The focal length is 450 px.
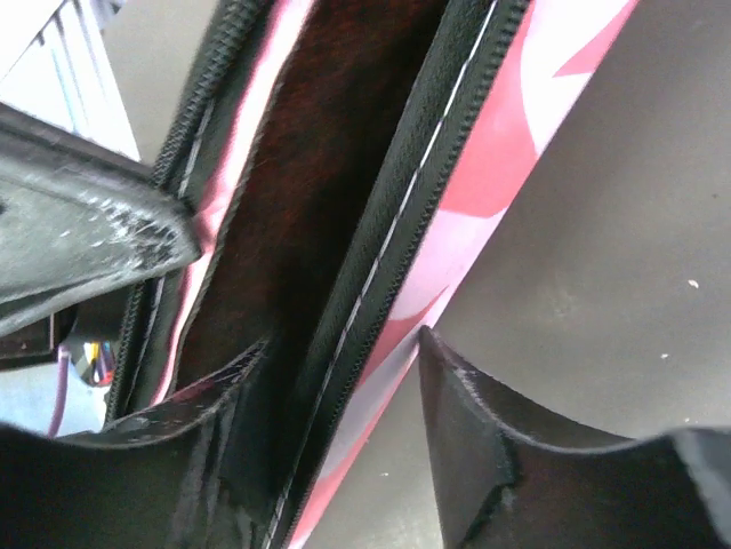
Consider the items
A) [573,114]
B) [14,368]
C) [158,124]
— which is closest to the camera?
[573,114]

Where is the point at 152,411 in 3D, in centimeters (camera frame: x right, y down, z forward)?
(-3.9, 2.4, 8.2)

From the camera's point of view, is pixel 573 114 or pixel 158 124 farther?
pixel 158 124

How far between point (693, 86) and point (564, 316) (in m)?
0.118

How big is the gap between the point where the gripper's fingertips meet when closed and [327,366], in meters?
0.035

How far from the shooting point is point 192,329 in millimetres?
116

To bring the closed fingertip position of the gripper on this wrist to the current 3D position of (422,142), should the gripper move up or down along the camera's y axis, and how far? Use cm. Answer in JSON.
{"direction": "up", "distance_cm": 4.9}

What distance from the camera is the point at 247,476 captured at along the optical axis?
9.8 centimetres

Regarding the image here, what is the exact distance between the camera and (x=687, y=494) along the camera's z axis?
3.6 centimetres

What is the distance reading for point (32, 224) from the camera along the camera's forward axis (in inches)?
3.24

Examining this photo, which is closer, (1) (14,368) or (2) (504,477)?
(2) (504,477)

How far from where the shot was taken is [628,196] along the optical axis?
0.210m

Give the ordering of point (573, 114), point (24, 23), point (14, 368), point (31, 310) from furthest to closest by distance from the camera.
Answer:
1. point (24, 23)
2. point (14, 368)
3. point (573, 114)
4. point (31, 310)

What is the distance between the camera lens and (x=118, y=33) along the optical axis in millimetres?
395

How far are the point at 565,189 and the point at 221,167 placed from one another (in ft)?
0.611

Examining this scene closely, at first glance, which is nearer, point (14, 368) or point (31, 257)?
point (31, 257)

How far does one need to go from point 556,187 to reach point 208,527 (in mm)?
213

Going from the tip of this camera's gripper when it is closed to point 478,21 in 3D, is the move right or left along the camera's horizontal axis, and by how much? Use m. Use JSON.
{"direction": "right", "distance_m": 0.026}

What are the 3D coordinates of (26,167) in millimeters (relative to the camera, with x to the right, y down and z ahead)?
(-58, -19, 76)

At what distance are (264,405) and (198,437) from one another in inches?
1.86

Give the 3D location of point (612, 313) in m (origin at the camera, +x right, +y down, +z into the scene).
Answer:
(0.117, 0.017, 0.211)

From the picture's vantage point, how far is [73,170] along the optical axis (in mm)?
79

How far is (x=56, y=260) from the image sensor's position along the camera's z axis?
87mm

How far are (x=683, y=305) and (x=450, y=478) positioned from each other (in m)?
0.158

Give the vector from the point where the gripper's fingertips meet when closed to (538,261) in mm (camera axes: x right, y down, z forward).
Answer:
(92, -29, 77)

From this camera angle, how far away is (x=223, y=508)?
8.1 centimetres
